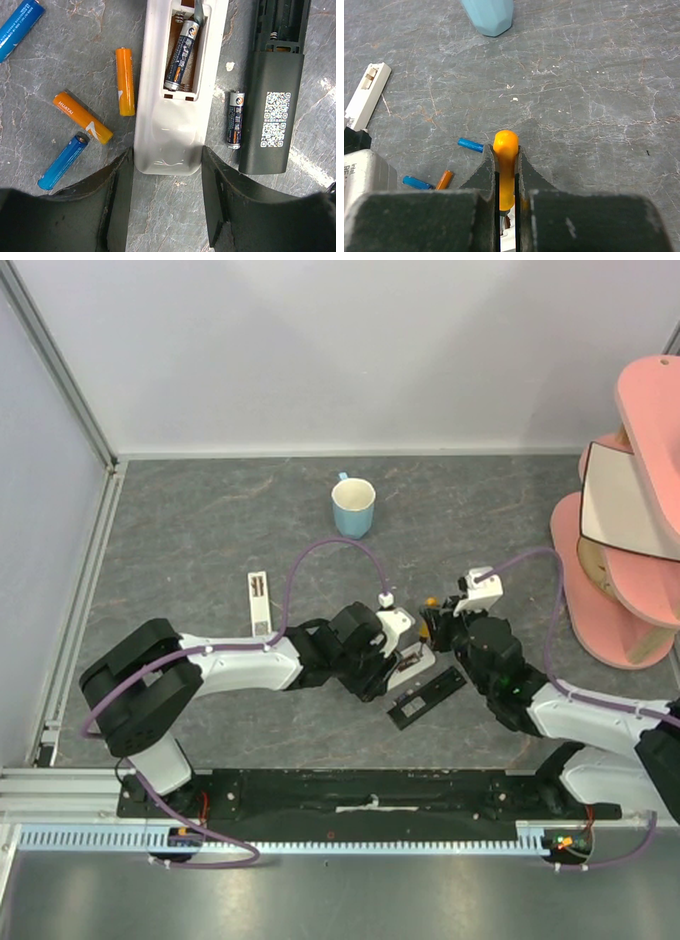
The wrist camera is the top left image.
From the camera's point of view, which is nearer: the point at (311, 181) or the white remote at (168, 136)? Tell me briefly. The white remote at (168, 136), I think.
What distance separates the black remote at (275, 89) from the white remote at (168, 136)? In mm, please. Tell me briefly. It's about 82 millimeters.
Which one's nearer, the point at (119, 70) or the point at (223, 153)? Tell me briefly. It looks like the point at (119, 70) is nearer.
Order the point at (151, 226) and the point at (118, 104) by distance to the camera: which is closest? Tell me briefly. Should be the point at (118, 104).
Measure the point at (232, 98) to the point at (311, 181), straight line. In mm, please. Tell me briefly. 114 millimeters or so.
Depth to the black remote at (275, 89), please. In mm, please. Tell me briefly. Looks like 143 millimeters.
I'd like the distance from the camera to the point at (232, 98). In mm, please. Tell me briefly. It's roughly 148 millimeters from the lens.
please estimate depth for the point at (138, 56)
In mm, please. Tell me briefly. Roughly 139 millimeters.
